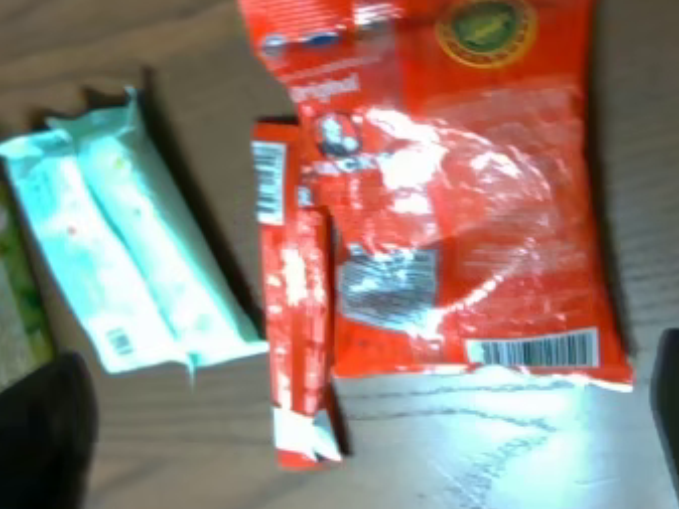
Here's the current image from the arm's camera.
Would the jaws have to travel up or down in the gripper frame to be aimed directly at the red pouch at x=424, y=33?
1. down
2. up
2
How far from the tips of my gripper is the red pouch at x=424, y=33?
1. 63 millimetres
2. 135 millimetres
2
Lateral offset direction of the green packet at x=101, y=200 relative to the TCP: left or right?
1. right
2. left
2
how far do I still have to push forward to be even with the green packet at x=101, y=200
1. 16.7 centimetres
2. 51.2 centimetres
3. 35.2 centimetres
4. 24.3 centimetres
1
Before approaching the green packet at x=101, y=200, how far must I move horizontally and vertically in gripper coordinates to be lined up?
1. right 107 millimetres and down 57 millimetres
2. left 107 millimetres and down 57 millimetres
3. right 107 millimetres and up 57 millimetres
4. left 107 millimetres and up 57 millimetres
2
